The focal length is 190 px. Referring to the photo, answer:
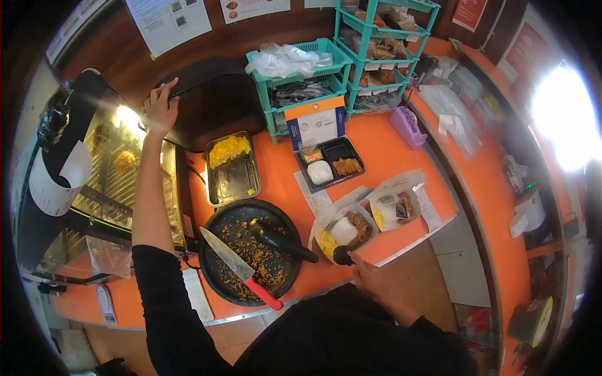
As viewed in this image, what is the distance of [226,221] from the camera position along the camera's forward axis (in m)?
0.62

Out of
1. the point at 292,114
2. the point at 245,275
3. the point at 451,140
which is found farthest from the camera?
the point at 451,140

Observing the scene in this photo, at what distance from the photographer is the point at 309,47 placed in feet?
1.74

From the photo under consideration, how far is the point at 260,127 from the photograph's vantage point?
79.6 centimetres

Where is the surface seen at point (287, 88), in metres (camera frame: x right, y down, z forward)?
(-0.056, -0.357, 0.579)

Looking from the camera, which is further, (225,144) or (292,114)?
(225,144)

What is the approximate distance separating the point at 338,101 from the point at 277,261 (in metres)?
0.59

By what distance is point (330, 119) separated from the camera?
0.67 m

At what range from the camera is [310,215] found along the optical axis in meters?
0.65

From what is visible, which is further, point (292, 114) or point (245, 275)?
point (292, 114)

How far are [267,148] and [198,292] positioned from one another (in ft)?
2.10

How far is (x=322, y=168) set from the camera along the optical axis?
0.69 metres

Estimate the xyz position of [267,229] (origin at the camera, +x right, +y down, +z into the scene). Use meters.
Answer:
(-0.122, 0.114, 0.619)

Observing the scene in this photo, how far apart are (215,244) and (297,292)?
0.31 meters

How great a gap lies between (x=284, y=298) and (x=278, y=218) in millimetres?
268

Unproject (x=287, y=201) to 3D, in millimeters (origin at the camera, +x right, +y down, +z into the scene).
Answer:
(-60, 24, 672)

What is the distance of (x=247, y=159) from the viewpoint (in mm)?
757

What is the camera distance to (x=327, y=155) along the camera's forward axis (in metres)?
0.72

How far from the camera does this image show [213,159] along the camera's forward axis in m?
0.72

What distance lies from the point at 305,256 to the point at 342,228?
153mm

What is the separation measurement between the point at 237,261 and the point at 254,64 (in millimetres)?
611

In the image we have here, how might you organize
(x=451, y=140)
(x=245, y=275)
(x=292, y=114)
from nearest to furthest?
(x=245, y=275) < (x=292, y=114) < (x=451, y=140)
